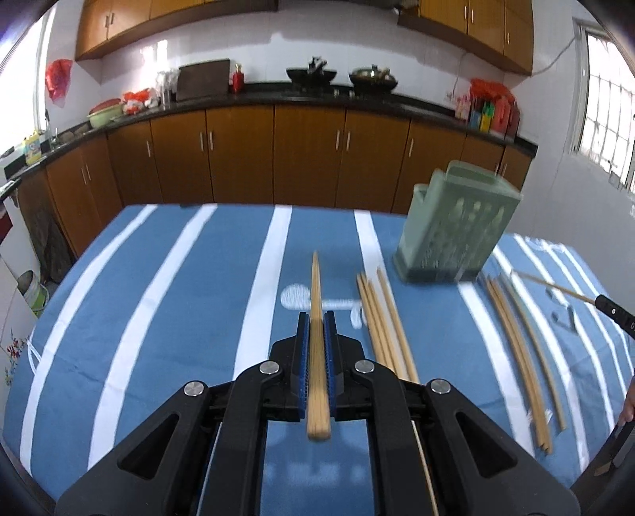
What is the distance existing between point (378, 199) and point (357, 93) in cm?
71.2

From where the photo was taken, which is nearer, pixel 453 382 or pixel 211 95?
pixel 453 382

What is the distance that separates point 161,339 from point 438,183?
30.9 cm

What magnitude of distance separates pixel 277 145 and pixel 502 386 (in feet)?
4.45

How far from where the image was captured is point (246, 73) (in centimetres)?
134.1

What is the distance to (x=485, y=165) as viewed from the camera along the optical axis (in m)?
1.32

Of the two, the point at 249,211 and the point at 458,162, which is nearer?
the point at 249,211

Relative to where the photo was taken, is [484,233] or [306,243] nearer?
[484,233]

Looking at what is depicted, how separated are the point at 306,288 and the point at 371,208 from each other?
1358 millimetres

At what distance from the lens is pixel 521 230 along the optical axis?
148.3 centimetres

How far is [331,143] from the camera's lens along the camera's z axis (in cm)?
124.6

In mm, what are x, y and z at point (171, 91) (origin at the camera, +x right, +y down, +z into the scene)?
(-1087, -1245, 1277)

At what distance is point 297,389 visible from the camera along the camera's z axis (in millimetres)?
67

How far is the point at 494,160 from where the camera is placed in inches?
50.66

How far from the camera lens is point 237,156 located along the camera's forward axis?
124.3cm

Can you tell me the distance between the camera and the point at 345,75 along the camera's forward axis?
1.41 m

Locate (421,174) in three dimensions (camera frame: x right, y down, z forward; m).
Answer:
(0.656, -0.524, 1.376)
